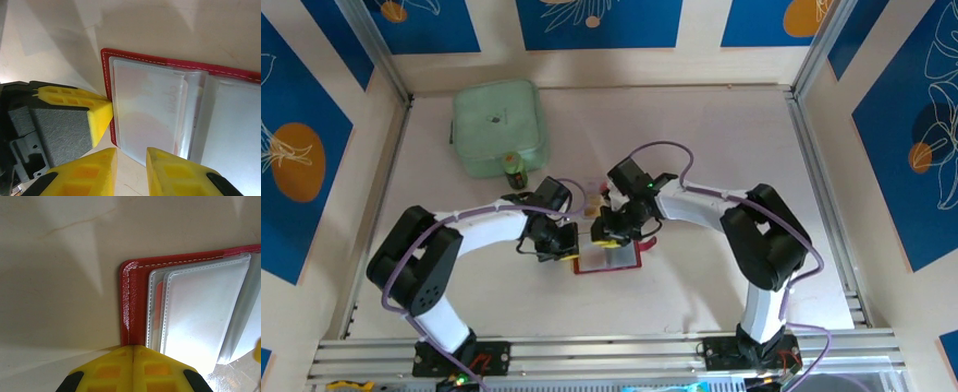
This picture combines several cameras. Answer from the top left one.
what's the in-plane offset to the pale credit card at pixel (159, 106) from the tool tip's line
Give it in cm. Just the number. Count right and down as positive.
+1.9, -1.7

